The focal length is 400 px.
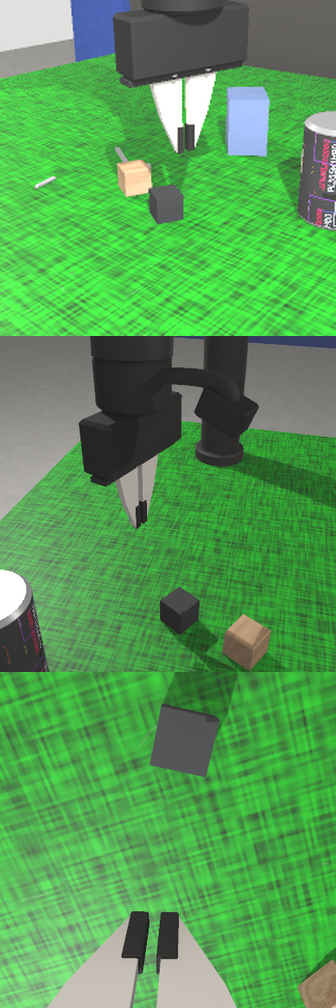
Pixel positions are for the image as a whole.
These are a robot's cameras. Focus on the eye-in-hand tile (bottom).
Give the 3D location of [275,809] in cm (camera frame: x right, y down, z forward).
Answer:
(6.7, -1.9, 24.6)

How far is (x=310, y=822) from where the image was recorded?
0.248m

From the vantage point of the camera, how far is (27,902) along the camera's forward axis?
0.895ft

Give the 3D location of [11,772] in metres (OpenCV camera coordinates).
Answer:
(-0.093, -0.040, 0.240)

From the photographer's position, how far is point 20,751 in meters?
0.235

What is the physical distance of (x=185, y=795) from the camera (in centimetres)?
24.3

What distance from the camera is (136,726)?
22.9 centimetres

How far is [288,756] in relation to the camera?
0.766 ft

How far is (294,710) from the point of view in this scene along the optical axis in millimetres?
224

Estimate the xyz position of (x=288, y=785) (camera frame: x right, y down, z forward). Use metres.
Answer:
(0.074, -0.033, 0.240)

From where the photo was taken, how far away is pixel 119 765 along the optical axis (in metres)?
0.237

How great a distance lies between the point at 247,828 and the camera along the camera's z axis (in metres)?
0.250
